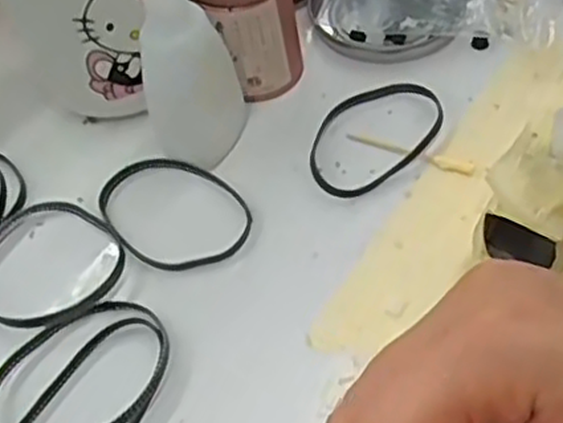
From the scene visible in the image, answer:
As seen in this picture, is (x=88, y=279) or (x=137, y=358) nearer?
(x=137, y=358)

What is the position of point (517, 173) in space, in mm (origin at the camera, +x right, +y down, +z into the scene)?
(86, -14, 277)

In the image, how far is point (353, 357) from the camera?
10.93 inches

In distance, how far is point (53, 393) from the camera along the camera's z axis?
0.29 metres

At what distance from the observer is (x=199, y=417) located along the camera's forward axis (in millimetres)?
276

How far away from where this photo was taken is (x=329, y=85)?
37.3cm

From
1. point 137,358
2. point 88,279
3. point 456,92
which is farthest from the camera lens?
point 456,92

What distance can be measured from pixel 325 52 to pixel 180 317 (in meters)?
0.16

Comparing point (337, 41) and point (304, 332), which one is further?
point (337, 41)

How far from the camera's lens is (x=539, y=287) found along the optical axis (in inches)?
7.30

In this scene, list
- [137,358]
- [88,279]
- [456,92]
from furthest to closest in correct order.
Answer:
[456,92], [88,279], [137,358]

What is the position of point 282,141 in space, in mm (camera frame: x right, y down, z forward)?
(1, -31, 352)

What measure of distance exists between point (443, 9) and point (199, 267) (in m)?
0.18

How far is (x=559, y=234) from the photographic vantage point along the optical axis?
26.2cm

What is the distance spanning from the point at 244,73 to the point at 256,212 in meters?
0.07

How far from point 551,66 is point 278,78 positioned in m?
0.13

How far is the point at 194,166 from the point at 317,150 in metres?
0.05

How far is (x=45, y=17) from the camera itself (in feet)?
1.08

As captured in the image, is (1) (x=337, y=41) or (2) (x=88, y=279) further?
(1) (x=337, y=41)

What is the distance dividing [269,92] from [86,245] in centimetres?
10.8

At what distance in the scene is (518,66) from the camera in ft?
1.16

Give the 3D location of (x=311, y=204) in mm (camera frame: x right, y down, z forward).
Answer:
(13, -3, 325)

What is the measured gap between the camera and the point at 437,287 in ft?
0.95
